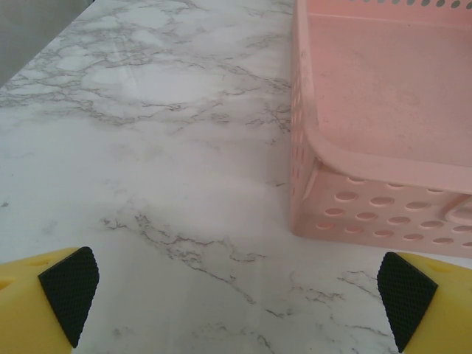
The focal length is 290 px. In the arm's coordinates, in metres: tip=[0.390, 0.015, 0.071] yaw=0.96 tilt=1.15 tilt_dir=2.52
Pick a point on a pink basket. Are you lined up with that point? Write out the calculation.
Pink basket: at (369, 147)
Spot straight below the gripper: (234, 308)
Offset right in the image ≈ 0.094 m
Offset up in the image ≈ 0.106 m
Image right, in the arm's axes = (cos(yaw), sin(yaw)) = (cos(0.96), sin(0.96)) = (0.574, 0.819)
Image up, in the arm's axes = (-sin(yaw), cos(yaw)) = (-0.819, 0.574)
Move = offset right · image right + offset up · image up = 0.094 · (0.574, 0.819) + 0.106 · (-0.819, 0.574) = (-0.033, 0.138) m
New position = tip + move = (0.390, 0.015) + (-0.033, 0.138) = (0.357, 0.153) m
Distance to move = √((-0.033)² + 0.138²) = 0.142 m
Lined up (within 0.02 m)? 0.142 ≥ 0.02, so no
